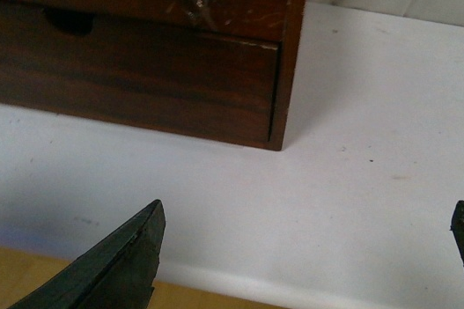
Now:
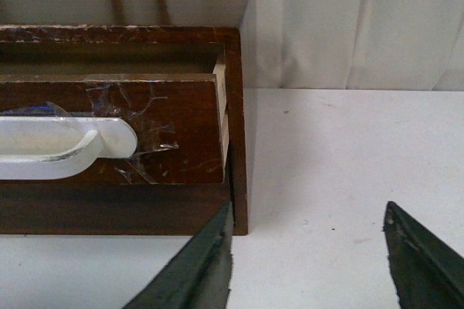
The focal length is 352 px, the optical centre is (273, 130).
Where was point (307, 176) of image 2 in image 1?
[350, 102]
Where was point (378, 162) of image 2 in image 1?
[428, 100]
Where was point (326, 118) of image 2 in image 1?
[378, 44]
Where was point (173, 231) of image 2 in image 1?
[204, 134]
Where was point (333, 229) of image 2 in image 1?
[371, 160]
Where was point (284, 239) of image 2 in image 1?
[319, 161]
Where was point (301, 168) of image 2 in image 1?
[344, 93]
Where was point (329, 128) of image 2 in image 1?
[380, 56]
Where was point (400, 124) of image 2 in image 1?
[459, 64]
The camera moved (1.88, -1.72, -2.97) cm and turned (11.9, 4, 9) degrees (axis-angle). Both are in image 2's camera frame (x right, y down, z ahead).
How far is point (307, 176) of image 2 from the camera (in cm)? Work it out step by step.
Same point in image 1: (350, 102)
Lens distortion: small
Corrected for the turn = (350, 102) rotated by (-11.9, -4, -9) degrees = (325, 165)
Disparity in x = 325 - 307 = 18 px
Pixels from centre = 325 - 273 = 52 px
Depth = (focal length * move right - pixels from centre * move ahead) / disparity = (352 * 1.88 - 52 * (-2.97)) / 18 = (661.76 - (-154.44)) / 18 = 816.2 / 18 = 45.3 cm
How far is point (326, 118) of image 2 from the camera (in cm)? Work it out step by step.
Same point in image 1: (378, 44)
Lens distortion: small
Corrected for the turn = (378, 44) rotated by (-11.9, -4, -9) degrees = (341, 107)
Disparity in x = 341 - 326 = 15 px
Pixels from centre = 341 - 273 = 68 px
Depth = (focal length * move right - pixels from centre * move ahead) / disparity = (352 * 1.88 - 68 * (-2.97)) / 15 = (661.76 - (-201.96)) / 15 = 863.72 / 15 = 57.6 cm
